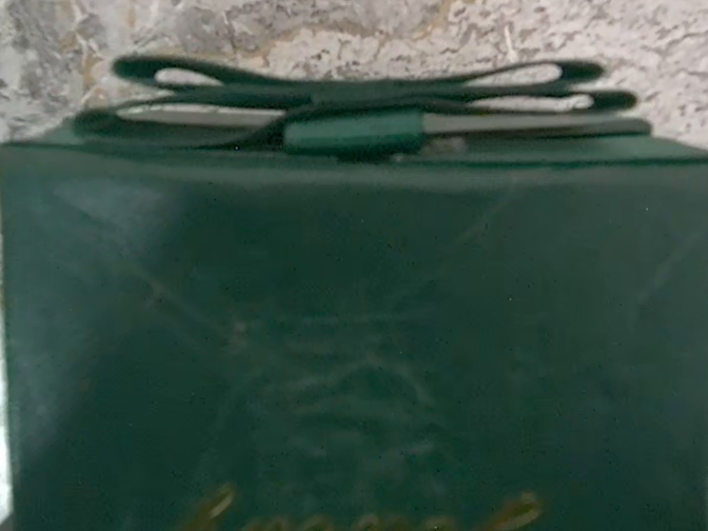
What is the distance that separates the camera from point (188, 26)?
0.129m

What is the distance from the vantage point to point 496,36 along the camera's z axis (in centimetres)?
12.8

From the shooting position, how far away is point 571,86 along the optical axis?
0.425 ft

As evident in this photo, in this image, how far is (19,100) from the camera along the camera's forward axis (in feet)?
0.436

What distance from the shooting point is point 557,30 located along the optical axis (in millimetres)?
128

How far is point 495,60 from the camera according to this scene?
0.129 m

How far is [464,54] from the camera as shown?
0.424 feet

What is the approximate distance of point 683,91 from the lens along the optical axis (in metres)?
0.130

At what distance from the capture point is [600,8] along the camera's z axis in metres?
0.127
